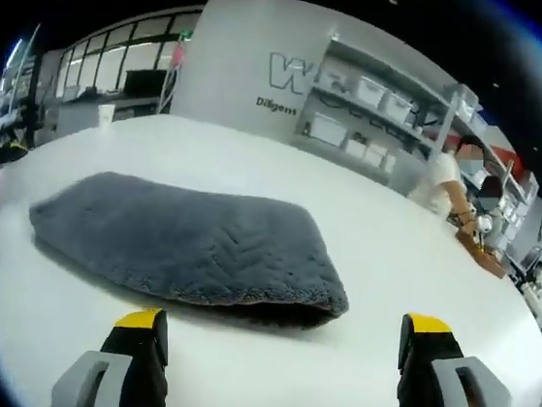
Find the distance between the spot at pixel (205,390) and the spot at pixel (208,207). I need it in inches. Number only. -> 7.0
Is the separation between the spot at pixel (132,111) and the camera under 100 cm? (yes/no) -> No
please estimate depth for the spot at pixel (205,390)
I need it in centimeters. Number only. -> 9.2
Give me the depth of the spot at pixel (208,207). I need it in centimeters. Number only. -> 21.9
